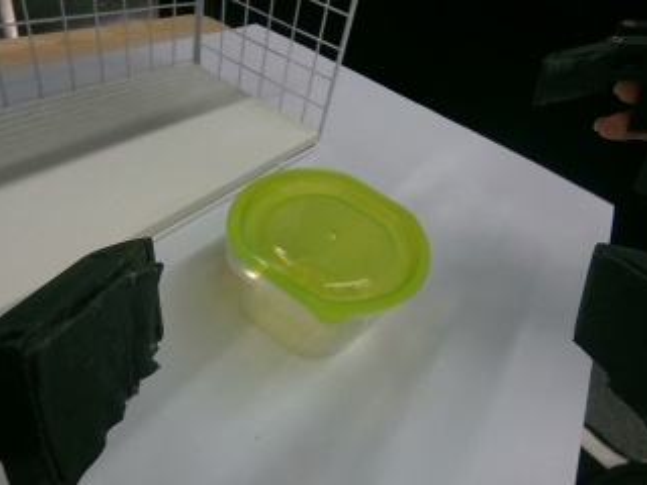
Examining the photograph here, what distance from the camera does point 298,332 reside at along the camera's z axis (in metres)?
0.240

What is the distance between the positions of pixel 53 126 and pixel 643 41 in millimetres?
363

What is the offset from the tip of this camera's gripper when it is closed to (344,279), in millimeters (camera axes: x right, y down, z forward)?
(0, 12, 114)

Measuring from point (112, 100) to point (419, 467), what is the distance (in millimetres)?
339

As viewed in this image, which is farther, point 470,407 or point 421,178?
point 421,178

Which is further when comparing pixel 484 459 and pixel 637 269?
pixel 484 459

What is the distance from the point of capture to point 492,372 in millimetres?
265

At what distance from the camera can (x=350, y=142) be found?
0.428 meters

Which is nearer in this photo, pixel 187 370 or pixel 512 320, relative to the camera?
pixel 187 370

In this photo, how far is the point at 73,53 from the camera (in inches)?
16.35

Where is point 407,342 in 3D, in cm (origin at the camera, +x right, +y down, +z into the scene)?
(5.1, 6.1, 26.6)

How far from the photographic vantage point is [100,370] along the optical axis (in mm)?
70

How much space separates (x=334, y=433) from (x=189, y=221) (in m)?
0.163

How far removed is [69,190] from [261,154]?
13.9 cm

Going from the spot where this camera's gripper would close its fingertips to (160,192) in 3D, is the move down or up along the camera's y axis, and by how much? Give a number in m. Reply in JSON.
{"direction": "up", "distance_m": 0.040}

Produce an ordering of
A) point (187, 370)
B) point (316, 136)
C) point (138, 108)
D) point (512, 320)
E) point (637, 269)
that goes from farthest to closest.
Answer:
point (316, 136), point (138, 108), point (512, 320), point (187, 370), point (637, 269)

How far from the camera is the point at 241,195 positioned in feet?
0.754

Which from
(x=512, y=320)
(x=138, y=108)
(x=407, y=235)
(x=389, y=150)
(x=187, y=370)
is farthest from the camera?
(x=389, y=150)

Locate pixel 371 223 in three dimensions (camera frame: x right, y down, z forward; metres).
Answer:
(0.027, -0.011, 0.249)

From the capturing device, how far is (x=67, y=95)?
338 mm

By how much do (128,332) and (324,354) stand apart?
0.177 meters

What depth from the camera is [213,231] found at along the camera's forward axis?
0.293 m

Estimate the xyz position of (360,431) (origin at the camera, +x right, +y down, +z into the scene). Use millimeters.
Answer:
(19, 94, 218)

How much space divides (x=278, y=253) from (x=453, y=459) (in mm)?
137

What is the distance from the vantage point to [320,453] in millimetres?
205

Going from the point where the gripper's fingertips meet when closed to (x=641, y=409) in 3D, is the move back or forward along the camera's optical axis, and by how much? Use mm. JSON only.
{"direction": "back", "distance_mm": 41}

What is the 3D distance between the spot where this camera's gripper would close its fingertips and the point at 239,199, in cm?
12.9
